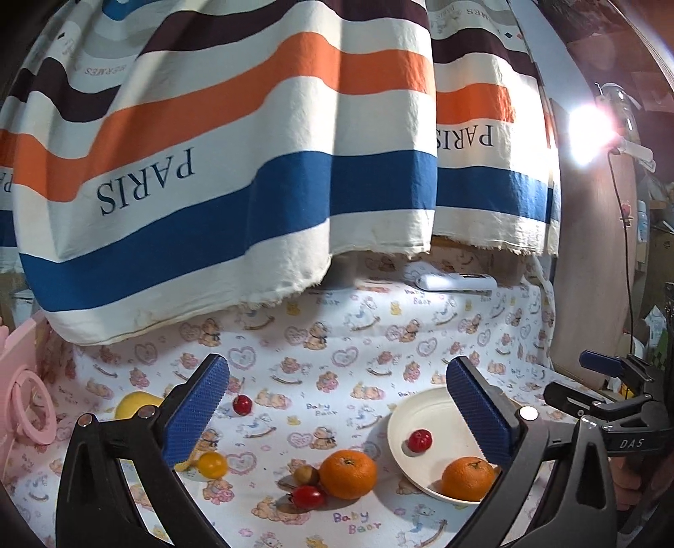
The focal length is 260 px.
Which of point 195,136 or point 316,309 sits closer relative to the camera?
point 195,136

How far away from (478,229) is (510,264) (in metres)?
0.159

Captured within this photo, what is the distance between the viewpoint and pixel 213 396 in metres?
0.086

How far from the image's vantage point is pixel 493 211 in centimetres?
30.4

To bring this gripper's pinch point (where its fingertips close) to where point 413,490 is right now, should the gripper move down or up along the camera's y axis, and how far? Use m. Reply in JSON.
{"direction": "down", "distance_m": 0.162}

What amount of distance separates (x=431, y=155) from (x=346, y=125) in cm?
9.9

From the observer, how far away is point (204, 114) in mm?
207

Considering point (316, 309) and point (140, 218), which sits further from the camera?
point (316, 309)

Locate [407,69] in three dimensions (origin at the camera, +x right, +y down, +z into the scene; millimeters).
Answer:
(83, -243, 215)

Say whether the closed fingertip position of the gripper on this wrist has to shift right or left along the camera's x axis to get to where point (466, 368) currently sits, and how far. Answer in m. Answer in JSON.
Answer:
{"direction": "right", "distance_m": 0.051}

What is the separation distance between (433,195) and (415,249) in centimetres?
6.6

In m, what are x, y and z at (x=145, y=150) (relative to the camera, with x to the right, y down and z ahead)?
(-0.203, -0.140, 0.195)

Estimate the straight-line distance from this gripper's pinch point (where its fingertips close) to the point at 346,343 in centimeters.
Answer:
19.7

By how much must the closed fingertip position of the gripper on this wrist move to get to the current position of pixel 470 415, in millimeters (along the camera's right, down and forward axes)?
(49, 14, -55)

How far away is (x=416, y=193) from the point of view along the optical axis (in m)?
0.247

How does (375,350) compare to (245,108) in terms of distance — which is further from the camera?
(375,350)

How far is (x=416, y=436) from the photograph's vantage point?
22.8 cm

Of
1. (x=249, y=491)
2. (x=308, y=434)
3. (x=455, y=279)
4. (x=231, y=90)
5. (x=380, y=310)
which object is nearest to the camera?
(x=249, y=491)

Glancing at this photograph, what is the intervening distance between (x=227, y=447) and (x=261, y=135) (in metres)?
0.315

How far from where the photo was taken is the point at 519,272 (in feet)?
1.337

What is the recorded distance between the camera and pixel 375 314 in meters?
0.325

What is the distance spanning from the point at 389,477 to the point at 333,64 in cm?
43.1

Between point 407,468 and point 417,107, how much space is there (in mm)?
374

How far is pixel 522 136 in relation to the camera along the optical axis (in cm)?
26.1

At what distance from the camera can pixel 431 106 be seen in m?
0.237

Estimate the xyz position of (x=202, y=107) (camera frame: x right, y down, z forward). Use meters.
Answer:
(-0.143, -0.187, 0.204)

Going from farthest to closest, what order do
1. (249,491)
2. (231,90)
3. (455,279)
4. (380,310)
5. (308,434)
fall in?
(455,279) → (380,310) → (308,434) → (231,90) → (249,491)
